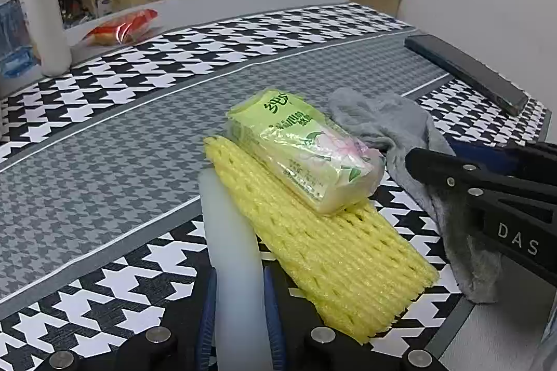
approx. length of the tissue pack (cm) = 7.7
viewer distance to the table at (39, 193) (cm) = 16.2
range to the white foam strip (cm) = 12.6
